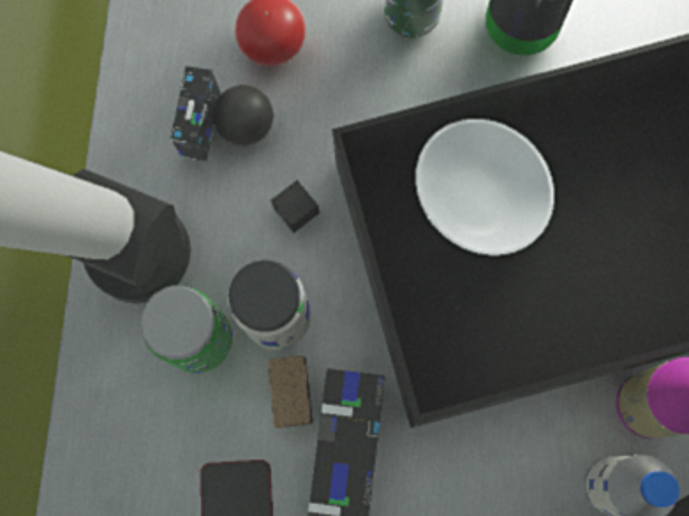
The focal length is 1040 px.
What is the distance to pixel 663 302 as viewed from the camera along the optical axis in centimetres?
110.7

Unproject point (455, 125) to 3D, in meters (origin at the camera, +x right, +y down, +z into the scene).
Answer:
(0.110, -0.132, 1.032)

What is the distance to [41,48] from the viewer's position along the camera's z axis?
1214 mm

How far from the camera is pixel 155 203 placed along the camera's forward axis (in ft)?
3.256

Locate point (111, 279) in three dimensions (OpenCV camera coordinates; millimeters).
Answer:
(-247, 22, 1095)

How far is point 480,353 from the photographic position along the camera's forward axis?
1101 mm

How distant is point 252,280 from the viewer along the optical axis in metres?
0.981

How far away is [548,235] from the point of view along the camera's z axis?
44.27 inches

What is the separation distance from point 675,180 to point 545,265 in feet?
0.561

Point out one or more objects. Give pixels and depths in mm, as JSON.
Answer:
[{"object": "box", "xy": [289, 391], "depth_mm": 1067}, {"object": "ball", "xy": [244, 115], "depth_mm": 1096}]

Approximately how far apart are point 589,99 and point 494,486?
434mm

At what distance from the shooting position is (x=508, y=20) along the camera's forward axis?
1.100m

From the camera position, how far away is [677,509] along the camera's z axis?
105.8 cm
